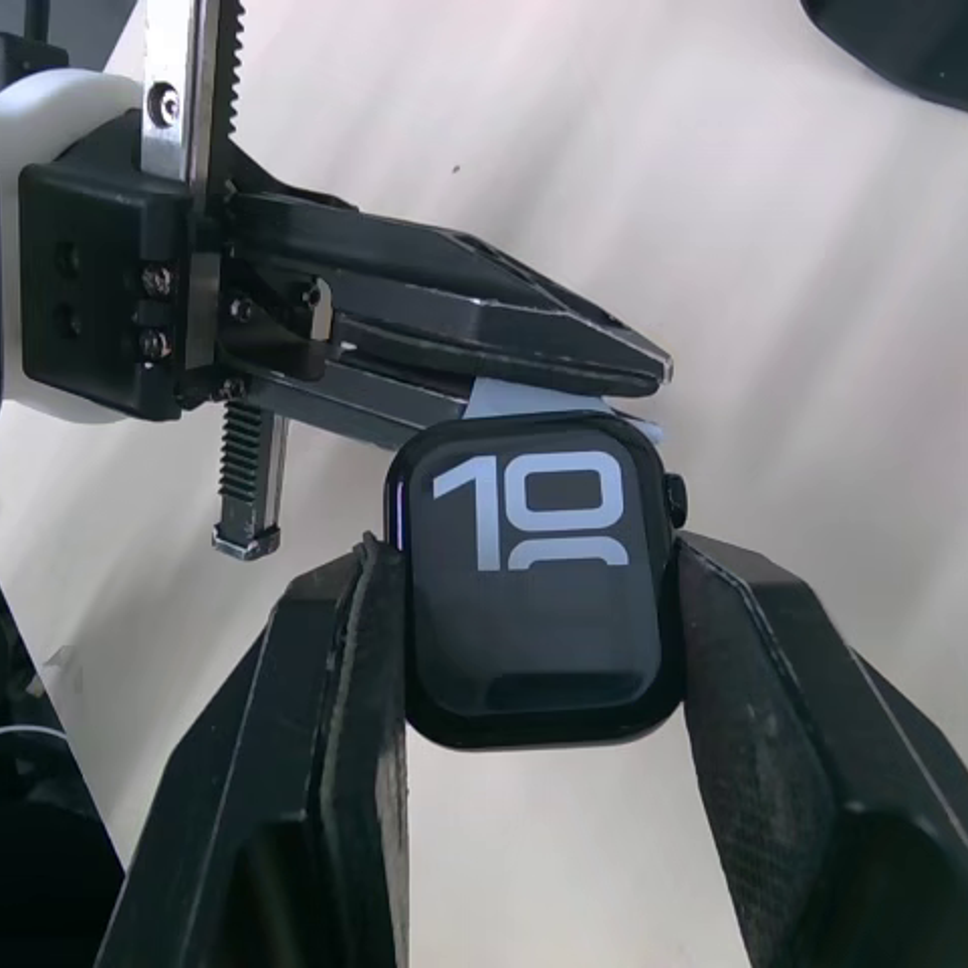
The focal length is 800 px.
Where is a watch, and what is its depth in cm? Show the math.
Location: (537, 581)
Endpoints: (531, 412), (535, 746)
Size in pixels = sqrt((535 - 531)^2 + (746 - 412)^2) = 334 px
True size ≈ 4.2 cm
Distance from the camera = focal length * true size / size in pixels = 800 * 4.2 / 334 = 10.1 cm
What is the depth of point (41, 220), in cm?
12.4
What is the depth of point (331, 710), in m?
0.065
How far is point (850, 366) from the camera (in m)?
0.177
